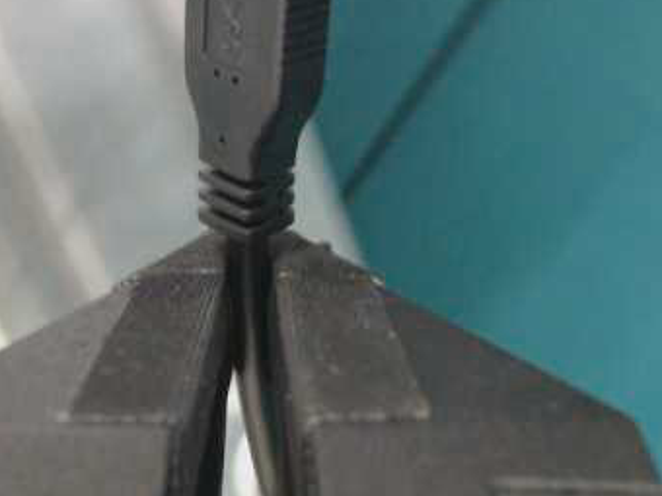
> Which of the two, the surface at [314, 292] or the surface at [567, 201], is further from the camera? Answer in a sentence.
Of the two, the surface at [314, 292] and the surface at [567, 201], the farther is the surface at [567, 201].
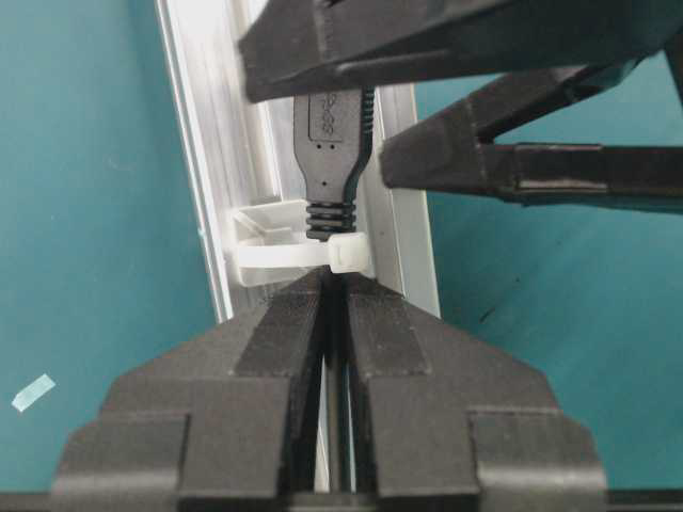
> Which of the two, the surface at [517, 332] or the surface at [195, 242], is further from the camera? Answer in a sentence.
Of the two, the surface at [517, 332] and the surface at [195, 242], the farther is the surface at [517, 332].
